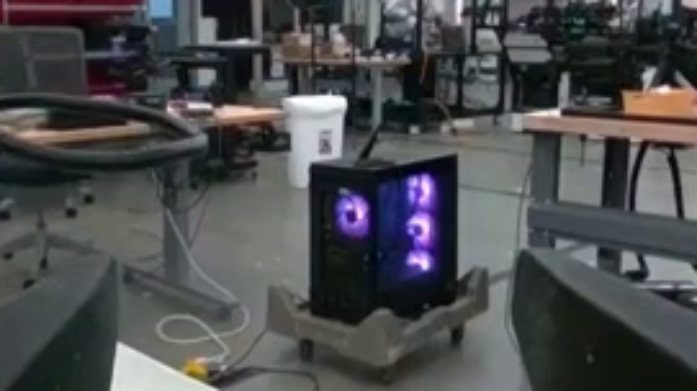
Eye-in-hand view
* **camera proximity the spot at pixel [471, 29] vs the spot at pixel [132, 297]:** spot at pixel [132, 297]
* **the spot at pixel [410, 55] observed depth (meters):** 5.01
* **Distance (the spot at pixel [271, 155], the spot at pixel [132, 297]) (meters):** 2.08
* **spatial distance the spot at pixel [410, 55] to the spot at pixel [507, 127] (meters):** 0.73
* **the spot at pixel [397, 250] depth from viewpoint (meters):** 2.52
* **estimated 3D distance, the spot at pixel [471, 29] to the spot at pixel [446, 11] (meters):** 0.20
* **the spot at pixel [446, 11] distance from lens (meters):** 5.11
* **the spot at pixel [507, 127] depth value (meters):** 5.16
